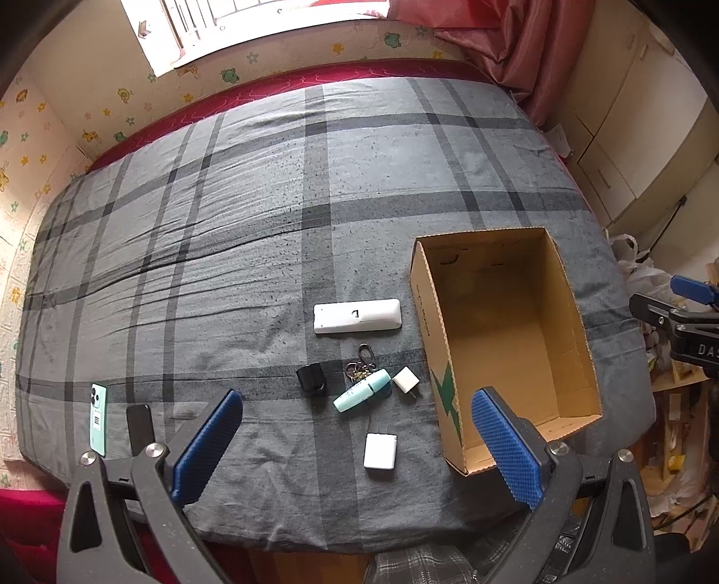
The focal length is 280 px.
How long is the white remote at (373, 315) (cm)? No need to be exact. 13
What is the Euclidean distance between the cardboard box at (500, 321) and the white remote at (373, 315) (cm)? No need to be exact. 21
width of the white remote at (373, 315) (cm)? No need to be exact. 4
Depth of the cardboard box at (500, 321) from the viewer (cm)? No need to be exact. 41
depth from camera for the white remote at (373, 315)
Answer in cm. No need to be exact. 42
